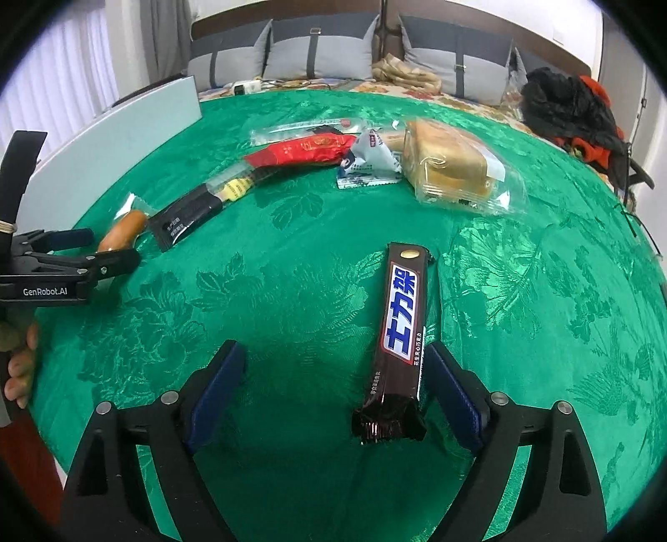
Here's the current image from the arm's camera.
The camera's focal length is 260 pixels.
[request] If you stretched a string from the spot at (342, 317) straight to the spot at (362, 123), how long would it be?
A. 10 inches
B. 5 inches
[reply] A
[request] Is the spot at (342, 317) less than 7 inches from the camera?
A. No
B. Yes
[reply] B
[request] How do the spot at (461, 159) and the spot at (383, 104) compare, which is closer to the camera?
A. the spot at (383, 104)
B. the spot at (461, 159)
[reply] B
